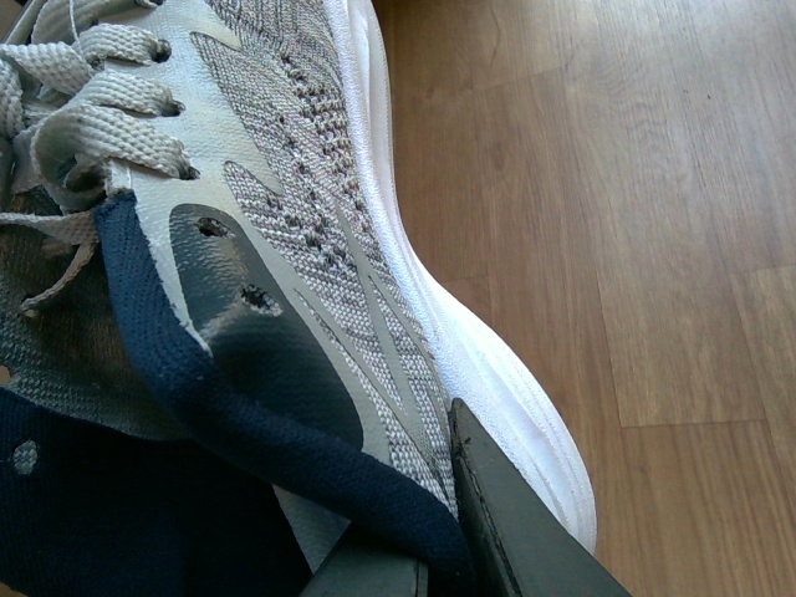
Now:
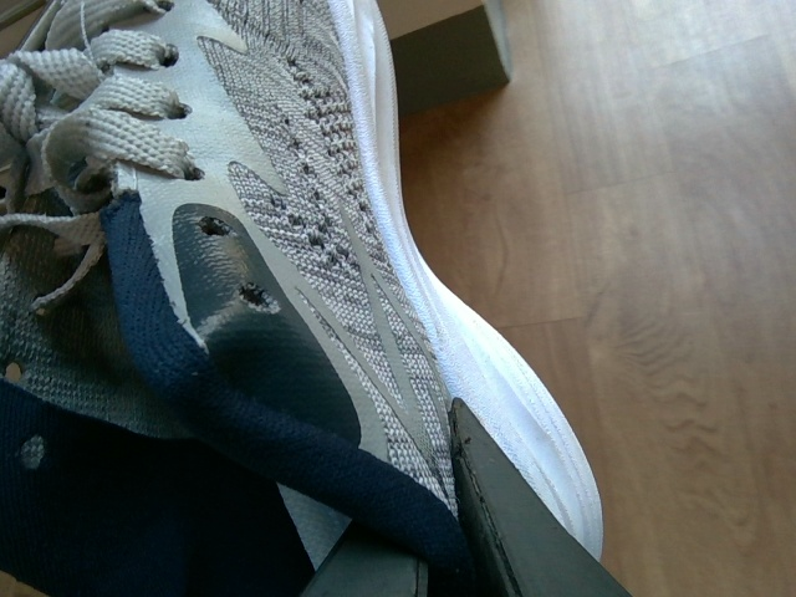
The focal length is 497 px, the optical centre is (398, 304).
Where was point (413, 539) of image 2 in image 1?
on the gripper
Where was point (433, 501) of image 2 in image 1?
on the gripper
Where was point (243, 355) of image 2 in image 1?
on the gripper
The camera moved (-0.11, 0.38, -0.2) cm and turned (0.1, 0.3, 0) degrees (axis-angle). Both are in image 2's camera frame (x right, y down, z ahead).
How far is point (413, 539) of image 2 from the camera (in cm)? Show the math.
Match in image 1: it moves with the camera, so can't triangulate
Depth ≈ 6.2 cm
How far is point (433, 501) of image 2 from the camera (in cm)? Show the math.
Match in image 1: it moves with the camera, so can't triangulate
Depth ≈ 6.5 cm
